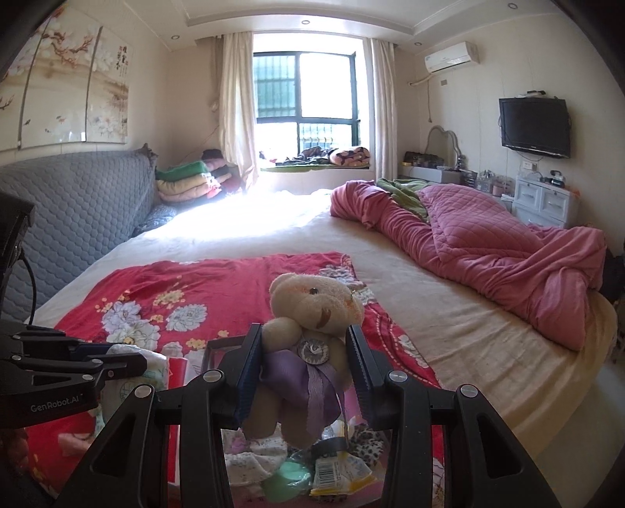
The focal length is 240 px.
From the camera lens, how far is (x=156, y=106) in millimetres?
1817

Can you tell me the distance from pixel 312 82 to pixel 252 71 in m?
1.270

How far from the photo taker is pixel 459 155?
2236 mm

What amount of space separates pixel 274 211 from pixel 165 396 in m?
1.379

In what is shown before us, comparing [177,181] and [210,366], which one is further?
[177,181]

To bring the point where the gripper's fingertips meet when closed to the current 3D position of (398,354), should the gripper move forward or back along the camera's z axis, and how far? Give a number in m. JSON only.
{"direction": "forward", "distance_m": 0.230}

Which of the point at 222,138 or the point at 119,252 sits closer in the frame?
the point at 119,252

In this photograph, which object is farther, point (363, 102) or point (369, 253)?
point (363, 102)

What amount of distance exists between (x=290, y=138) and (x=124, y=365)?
3.746 m

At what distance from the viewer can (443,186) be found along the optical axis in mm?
969

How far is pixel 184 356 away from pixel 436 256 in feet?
2.232

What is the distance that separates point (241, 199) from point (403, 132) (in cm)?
246.5

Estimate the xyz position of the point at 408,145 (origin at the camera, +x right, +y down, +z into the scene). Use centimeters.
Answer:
(141.1, -171.0, 286.0)

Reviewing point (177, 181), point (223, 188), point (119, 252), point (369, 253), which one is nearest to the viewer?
point (369, 253)

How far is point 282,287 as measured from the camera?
13.6cm

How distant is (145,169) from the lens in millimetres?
1452

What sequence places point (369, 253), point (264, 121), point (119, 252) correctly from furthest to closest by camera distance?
point (264, 121) > point (119, 252) > point (369, 253)

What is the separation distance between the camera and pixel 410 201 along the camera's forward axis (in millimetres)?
974

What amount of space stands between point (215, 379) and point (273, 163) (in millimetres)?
3256

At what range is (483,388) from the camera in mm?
273

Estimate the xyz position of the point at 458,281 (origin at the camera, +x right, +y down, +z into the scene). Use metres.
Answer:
(0.413, 0.037, 0.569)

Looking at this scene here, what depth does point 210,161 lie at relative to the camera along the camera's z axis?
7.022 feet

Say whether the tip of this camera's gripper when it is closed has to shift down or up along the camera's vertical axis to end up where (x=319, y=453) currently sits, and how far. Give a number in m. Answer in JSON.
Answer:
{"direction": "down", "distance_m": 0.150}

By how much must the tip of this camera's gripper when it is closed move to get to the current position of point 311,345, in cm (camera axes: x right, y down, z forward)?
(0.1, 0.0, -1.9)

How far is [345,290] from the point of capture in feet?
0.443

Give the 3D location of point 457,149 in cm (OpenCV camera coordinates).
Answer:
(179.6, -142.3, 224.2)

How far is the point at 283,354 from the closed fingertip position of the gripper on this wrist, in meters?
0.029
